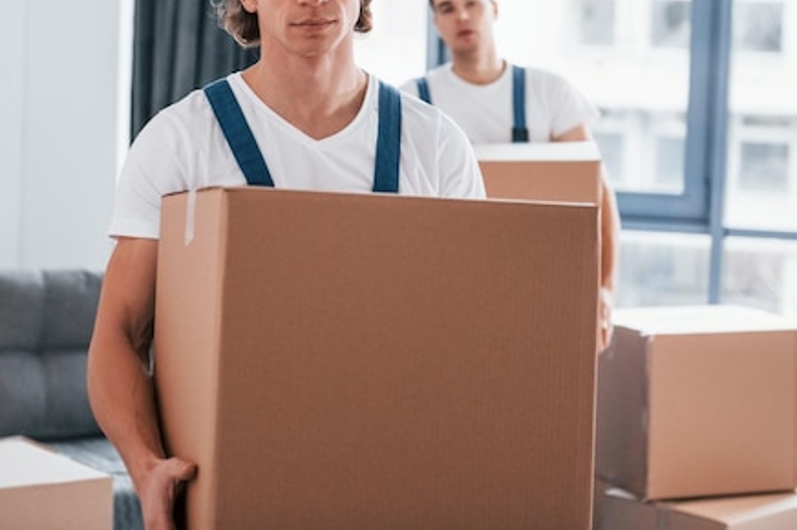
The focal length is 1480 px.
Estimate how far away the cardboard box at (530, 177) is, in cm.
307.2
